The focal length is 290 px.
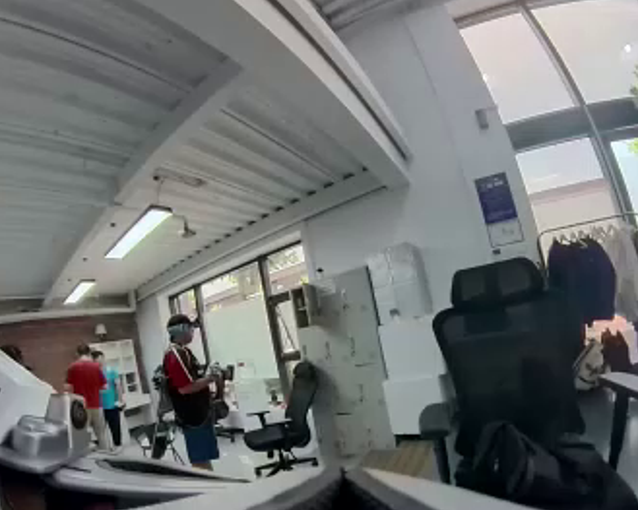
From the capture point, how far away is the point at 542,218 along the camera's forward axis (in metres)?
2.467

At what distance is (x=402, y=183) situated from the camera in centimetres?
297.2

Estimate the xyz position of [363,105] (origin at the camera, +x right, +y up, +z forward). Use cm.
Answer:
(32.6, 116.0, 222.4)

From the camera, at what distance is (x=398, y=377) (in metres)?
2.273

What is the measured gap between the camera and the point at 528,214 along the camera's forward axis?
230.8 cm

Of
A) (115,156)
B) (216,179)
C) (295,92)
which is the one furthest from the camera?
(216,179)

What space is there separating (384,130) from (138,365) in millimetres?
5131

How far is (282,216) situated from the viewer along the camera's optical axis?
366.4cm

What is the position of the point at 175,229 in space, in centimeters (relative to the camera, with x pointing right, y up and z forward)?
(-176.7, 35.7, 353.3)

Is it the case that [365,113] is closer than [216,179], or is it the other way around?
[365,113]

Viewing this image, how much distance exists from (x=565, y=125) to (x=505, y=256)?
161.1 centimetres

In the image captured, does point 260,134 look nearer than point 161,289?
Yes

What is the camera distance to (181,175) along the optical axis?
257.8 cm

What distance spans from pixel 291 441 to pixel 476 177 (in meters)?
2.994

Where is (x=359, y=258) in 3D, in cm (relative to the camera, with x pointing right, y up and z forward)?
(43.3, -3.5, 313.8)

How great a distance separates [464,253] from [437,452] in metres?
2.202

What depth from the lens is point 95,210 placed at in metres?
2.442

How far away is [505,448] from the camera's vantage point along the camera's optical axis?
0.620 m

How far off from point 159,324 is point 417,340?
418.1 cm

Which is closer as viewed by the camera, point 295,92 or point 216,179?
point 295,92

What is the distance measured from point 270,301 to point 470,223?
8.894ft

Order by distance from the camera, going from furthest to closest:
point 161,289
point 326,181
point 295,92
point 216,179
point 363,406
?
point 161,289
point 326,181
point 216,179
point 363,406
point 295,92

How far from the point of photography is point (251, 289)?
4.287 meters
